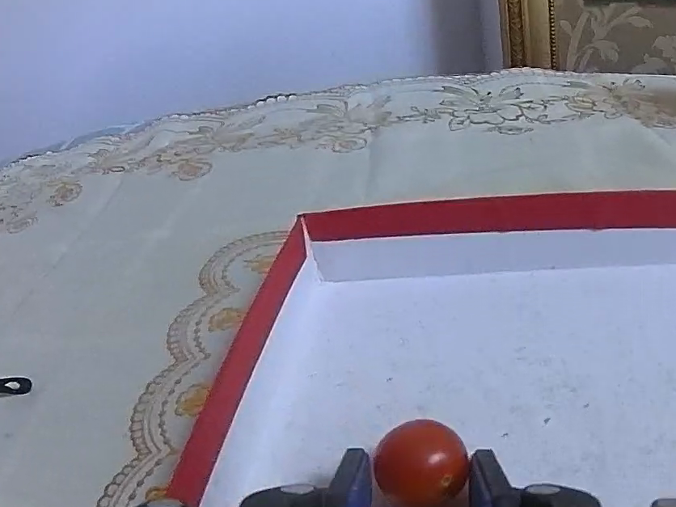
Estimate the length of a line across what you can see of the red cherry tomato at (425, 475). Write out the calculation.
Actual size: about 2.4 cm
Endpoints: (400, 425), (441, 506)
Size in pixels = sqrt((441 - 400)^2 + (506 - 425)^2) = 91 px
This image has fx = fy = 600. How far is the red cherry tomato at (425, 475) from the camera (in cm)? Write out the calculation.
Distance = focal length * actual size / size in pixels = 600 * 2.4 / 91 = 15.8 cm
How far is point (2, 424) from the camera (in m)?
0.217
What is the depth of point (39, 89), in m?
0.731
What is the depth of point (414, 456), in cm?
14.7
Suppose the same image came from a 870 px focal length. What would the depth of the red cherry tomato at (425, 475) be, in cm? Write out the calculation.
Distance = focal length * actual size / size in pixels = 870 * 2.4 / 91 = 22.9 cm
